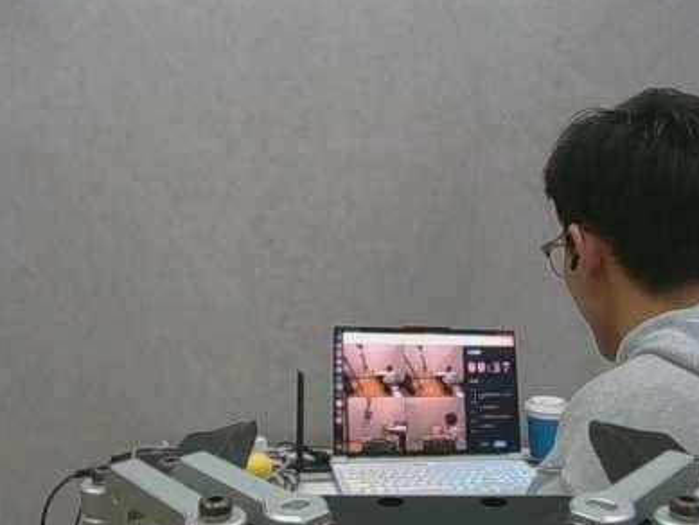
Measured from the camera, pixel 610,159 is 634 mm away.
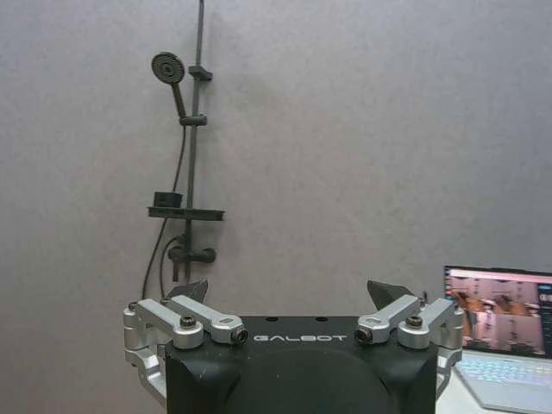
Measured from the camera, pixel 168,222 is 1391 mm away.
